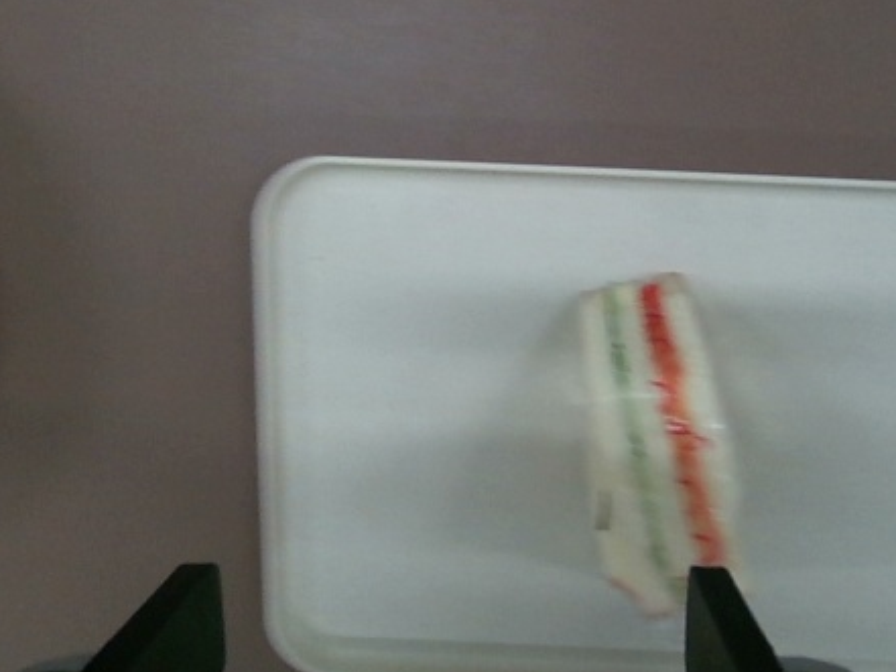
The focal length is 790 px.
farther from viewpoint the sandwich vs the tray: the tray
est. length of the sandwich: 14 centimeters
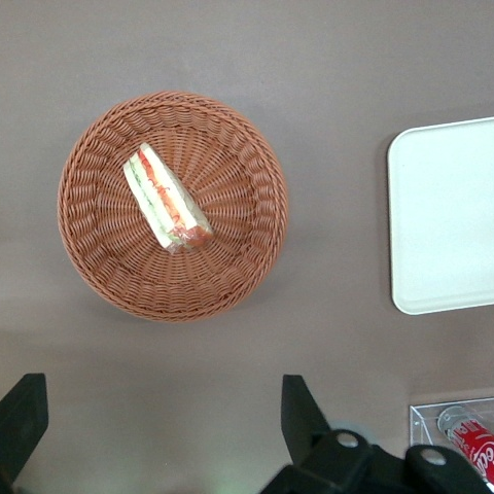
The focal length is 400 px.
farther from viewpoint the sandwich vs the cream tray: the cream tray
